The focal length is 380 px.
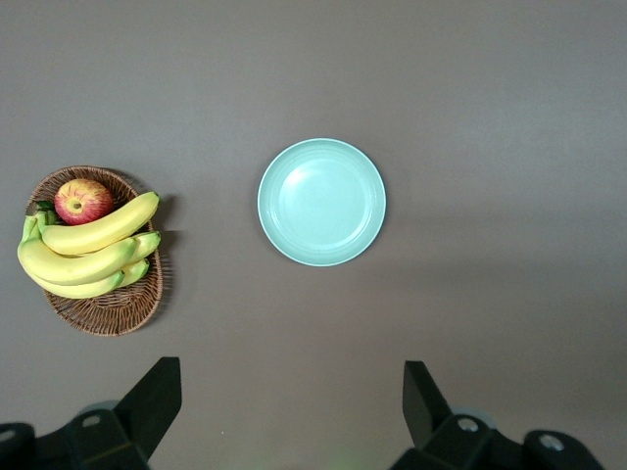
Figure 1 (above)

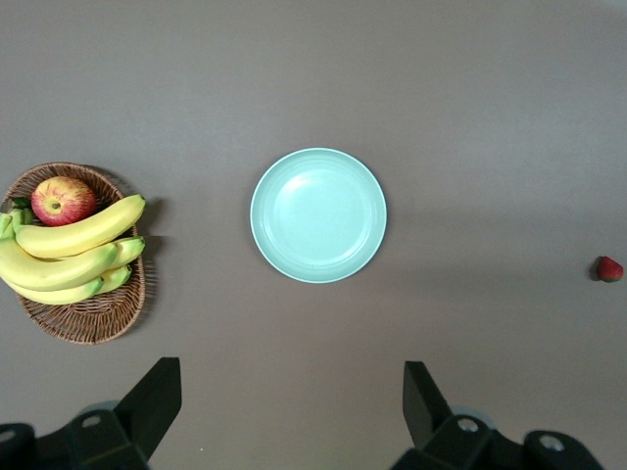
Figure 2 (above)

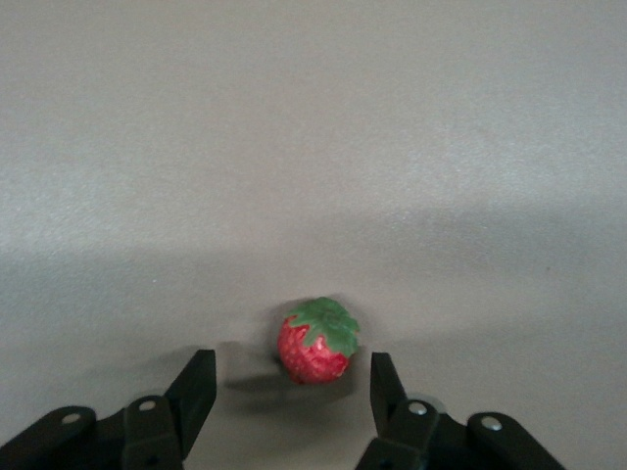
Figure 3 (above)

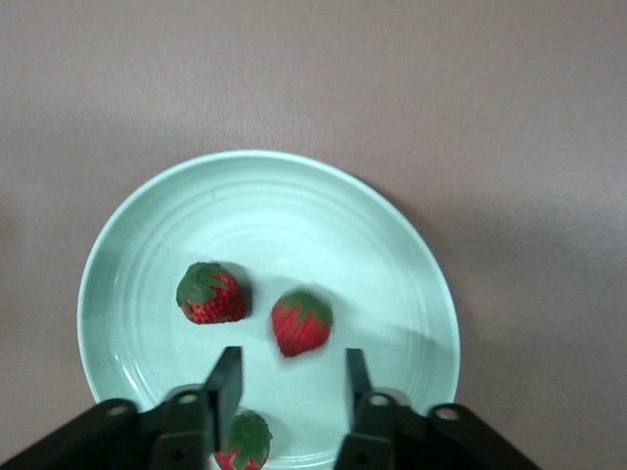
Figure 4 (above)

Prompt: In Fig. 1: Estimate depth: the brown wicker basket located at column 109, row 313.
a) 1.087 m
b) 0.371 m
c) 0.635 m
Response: c

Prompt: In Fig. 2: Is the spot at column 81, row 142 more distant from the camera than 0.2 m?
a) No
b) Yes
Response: b

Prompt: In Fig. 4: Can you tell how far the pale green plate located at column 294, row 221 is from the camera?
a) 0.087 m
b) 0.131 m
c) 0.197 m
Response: c

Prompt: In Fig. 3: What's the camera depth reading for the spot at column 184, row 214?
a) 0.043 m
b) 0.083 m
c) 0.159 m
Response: c

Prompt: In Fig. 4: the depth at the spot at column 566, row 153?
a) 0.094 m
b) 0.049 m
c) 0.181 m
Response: c

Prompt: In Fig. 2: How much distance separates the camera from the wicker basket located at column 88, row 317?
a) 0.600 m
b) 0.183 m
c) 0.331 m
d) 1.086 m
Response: a

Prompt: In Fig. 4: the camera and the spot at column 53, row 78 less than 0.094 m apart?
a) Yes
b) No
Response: b

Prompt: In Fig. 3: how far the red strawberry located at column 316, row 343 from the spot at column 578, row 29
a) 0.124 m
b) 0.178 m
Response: b

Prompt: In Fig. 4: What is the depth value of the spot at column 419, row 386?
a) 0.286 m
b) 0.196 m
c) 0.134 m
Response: b

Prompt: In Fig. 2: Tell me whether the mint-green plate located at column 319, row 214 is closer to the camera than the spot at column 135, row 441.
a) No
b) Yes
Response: a

